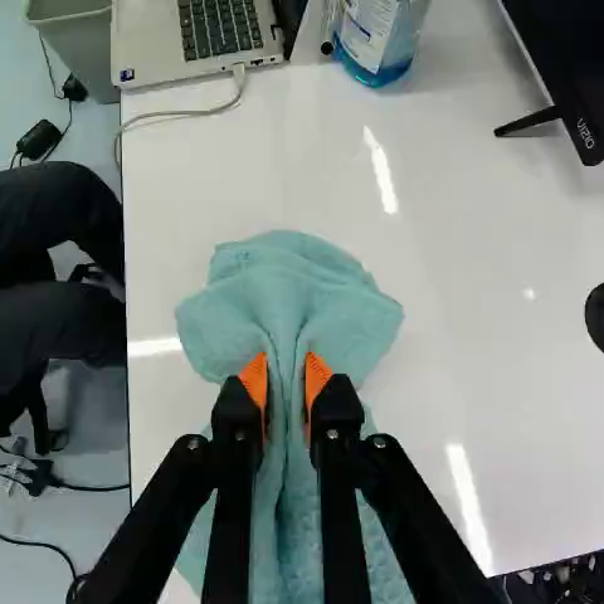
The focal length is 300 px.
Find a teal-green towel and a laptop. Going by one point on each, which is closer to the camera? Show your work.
Teal-green towel: at (286, 295), depth ≈ 19.3 cm
Laptop: at (165, 40), depth ≈ 39.0 cm
Comparison: 19.3 < 39.0
Answer: teal-green towel
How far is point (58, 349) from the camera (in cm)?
53.7
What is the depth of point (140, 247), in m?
0.331
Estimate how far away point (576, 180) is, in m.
0.335
